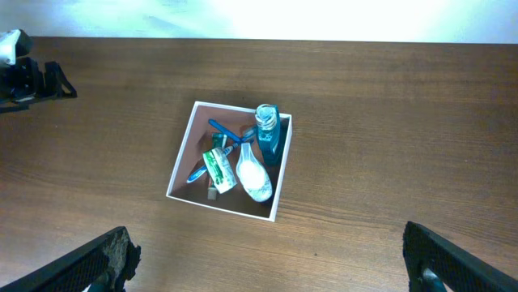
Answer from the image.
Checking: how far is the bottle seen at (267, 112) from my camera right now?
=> 15.7 inches
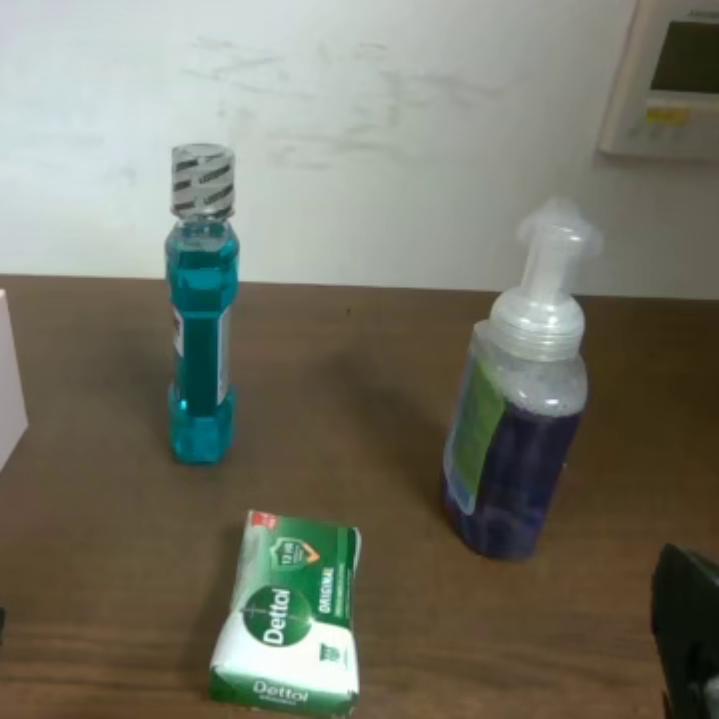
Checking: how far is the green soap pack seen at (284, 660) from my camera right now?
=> 9.5 inches
